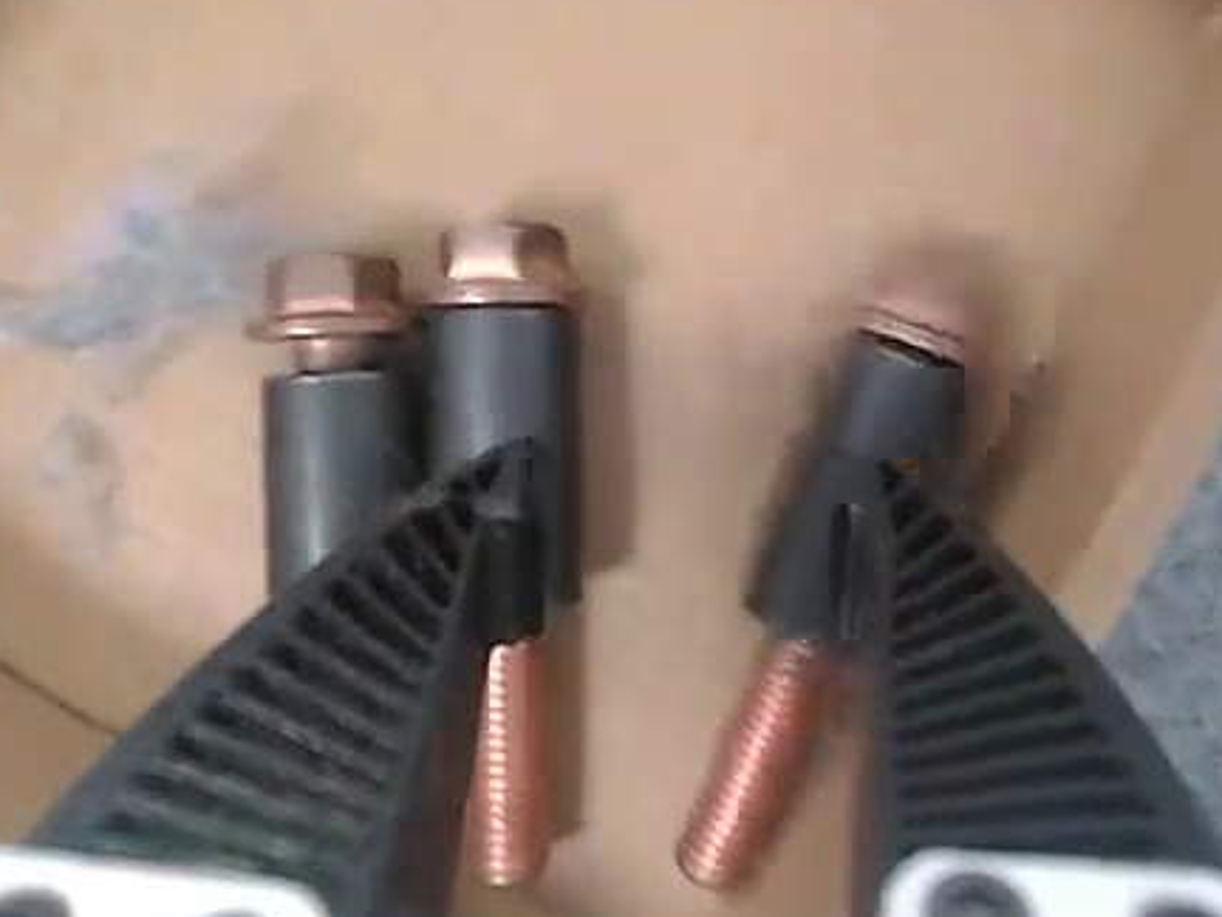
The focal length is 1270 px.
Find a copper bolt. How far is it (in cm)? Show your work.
Position in the image: (765, 751)
Edge pixels: (710, 886), (805, 644)
Apparent span = sqrt((805 - 710)**2 + (886 - 644)**2) = 260 px
Real span ~ 3.0 cm
Depth = focal length * real span / apparent span = 1270 * 3.0 / 260 = 14.7 cm
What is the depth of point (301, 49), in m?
0.163
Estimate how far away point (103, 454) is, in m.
0.157
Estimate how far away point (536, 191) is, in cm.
16.1
